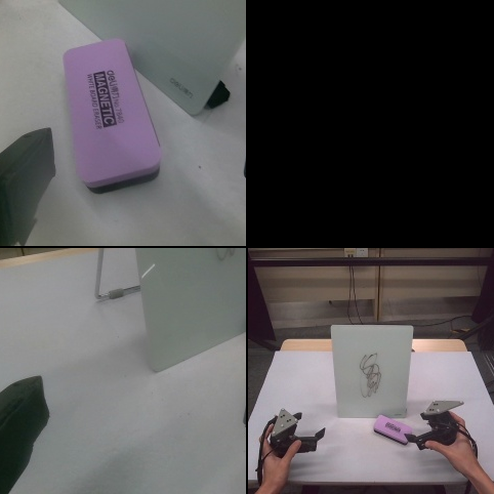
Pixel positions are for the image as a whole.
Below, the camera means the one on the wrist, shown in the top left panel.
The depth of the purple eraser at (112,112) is 143 mm.
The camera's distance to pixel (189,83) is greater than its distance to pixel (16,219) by 94 mm.
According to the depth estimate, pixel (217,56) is 134 mm from the camera.
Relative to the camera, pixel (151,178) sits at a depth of 147 mm.
